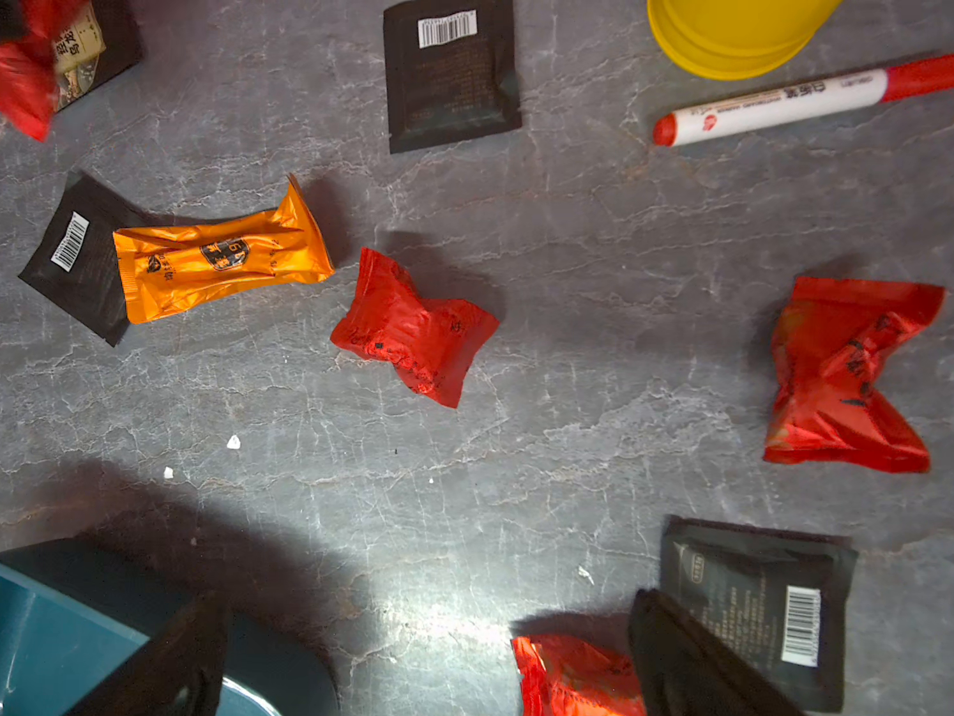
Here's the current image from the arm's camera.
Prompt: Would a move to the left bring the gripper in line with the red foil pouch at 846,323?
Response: No.

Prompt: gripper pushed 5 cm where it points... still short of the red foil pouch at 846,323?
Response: Yes.

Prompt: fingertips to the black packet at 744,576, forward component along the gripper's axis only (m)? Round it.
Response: Estimated 0.09 m.

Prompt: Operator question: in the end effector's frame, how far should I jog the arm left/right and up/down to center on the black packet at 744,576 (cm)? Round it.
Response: Move the gripper 17 cm to the right and 10 cm down.

